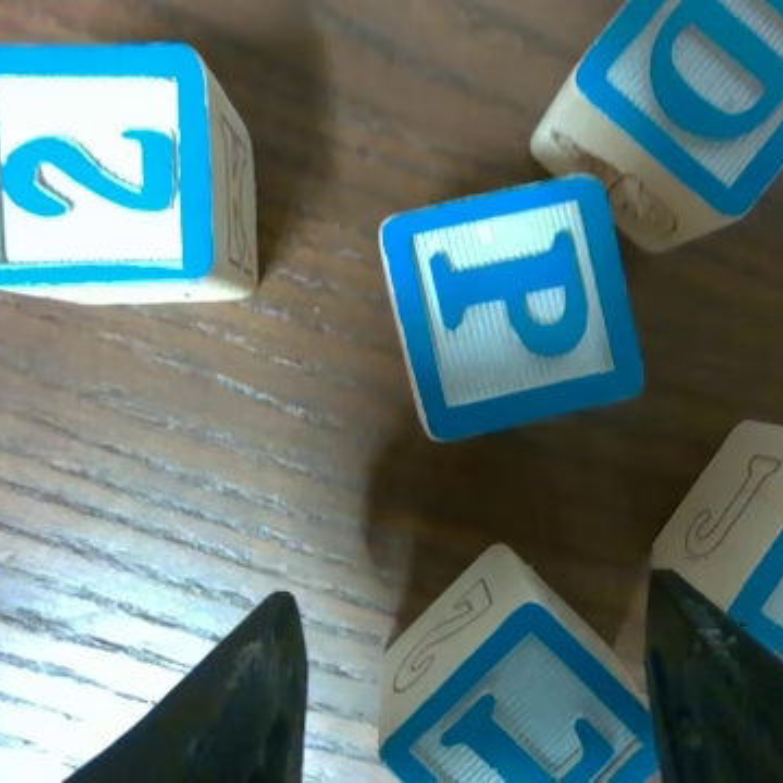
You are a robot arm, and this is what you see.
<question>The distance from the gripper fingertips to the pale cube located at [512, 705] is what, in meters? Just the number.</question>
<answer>0.011</answer>
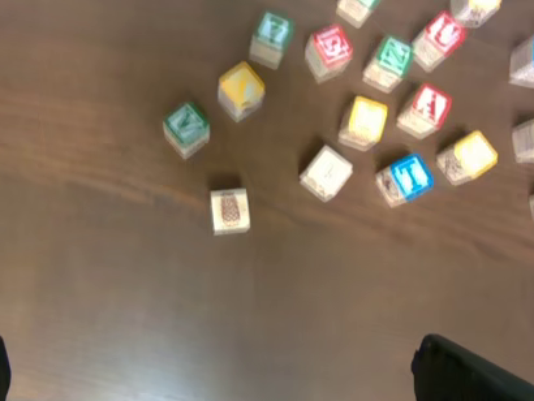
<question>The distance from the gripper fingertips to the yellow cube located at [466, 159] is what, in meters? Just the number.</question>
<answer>0.365</answer>
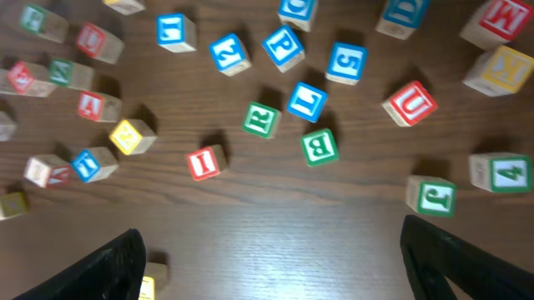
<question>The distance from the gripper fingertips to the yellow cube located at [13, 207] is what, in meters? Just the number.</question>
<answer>0.428</answer>
